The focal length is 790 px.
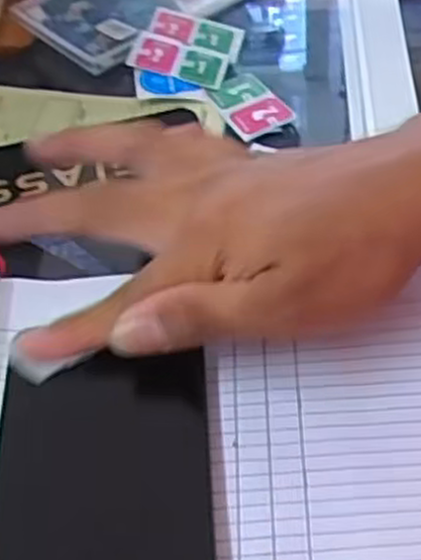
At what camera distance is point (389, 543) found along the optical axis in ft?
0.89

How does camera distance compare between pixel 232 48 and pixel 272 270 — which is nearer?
pixel 272 270

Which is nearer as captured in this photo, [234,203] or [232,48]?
[234,203]

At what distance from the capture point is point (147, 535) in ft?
1.02

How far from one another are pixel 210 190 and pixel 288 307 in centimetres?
5.7

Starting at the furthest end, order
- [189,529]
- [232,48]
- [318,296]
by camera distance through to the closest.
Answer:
[232,48]
[189,529]
[318,296]

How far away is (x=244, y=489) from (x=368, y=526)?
0.155 ft

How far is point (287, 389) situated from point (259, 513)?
5.4 cm

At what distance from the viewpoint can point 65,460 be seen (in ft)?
1.05

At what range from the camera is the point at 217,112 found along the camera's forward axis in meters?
0.45

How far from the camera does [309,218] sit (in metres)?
0.28

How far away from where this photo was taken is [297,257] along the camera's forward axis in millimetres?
281

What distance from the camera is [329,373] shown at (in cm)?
31.9

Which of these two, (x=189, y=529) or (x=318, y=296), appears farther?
(x=189, y=529)

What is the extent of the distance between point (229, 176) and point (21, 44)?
0.24 m

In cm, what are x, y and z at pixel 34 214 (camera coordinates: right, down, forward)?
(-7.2, -2.7, 33.5)

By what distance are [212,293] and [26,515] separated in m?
0.11

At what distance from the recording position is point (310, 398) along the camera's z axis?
1.026 ft

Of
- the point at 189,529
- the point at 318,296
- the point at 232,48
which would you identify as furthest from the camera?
the point at 232,48

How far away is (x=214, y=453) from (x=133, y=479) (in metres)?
0.04

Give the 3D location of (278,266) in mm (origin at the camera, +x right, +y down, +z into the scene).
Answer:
(25, -5, 284)

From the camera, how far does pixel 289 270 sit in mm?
282

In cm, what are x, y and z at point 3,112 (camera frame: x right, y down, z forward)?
(-11.3, -9.2, 45.3)
